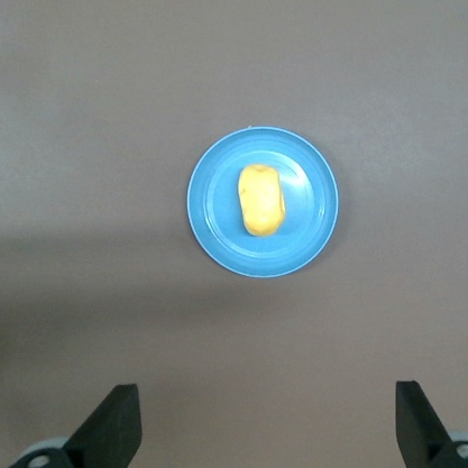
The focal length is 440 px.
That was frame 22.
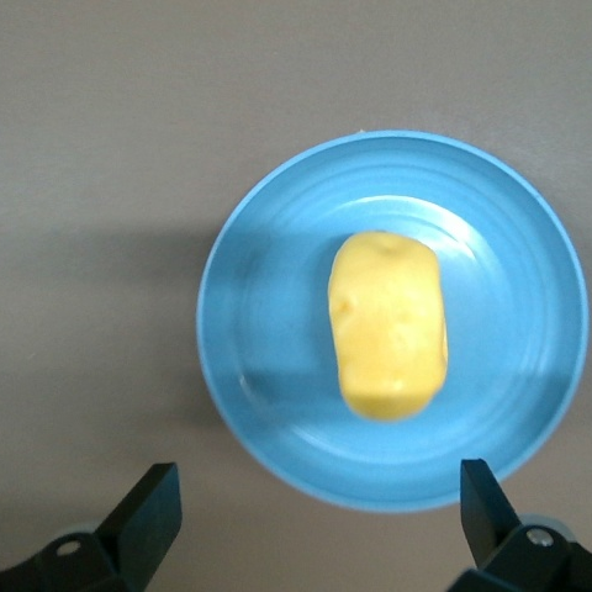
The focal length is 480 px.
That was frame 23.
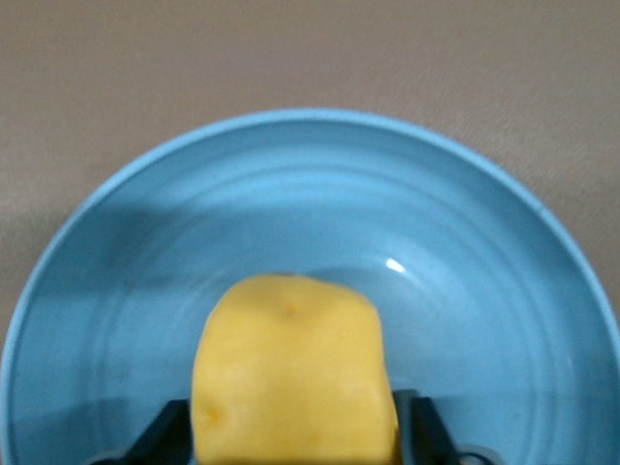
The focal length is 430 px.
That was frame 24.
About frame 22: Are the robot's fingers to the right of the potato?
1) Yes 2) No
1

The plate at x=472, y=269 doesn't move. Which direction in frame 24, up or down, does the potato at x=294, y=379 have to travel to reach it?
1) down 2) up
2

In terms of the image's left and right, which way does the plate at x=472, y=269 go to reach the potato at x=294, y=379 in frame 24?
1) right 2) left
2

